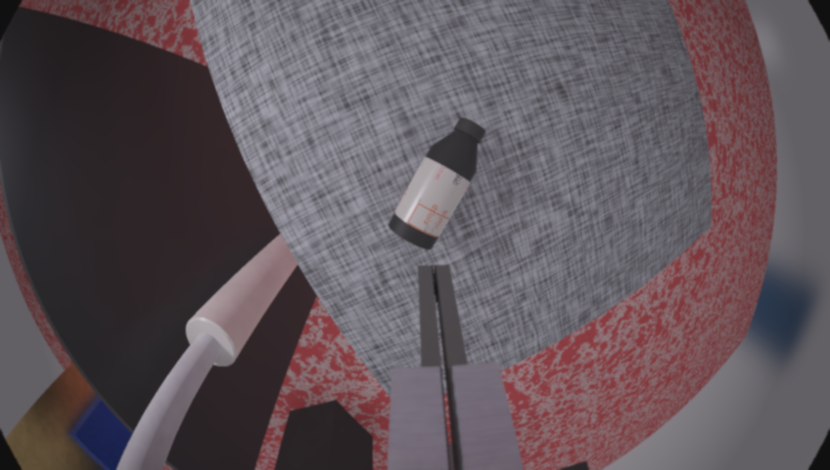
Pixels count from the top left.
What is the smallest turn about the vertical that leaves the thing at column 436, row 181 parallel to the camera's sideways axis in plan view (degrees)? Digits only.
61
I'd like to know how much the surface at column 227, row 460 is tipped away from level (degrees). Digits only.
90
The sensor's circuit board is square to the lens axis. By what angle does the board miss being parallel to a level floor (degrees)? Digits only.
18
